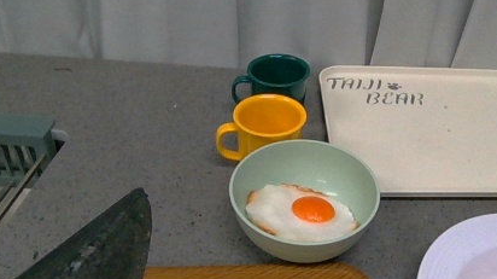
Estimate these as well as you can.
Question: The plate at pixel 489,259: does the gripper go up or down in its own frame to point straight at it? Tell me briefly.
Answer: Move the gripper down.

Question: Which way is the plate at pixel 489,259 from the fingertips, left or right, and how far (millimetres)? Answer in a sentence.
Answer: The arm's lateral step to align the jaws with the plate at pixel 489,259 is 154 mm right.

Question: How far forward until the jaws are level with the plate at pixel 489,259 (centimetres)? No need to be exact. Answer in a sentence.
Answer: Moving straight along its axis, the tool tip reaches the level of the plate at pixel 489,259 after 22 cm.

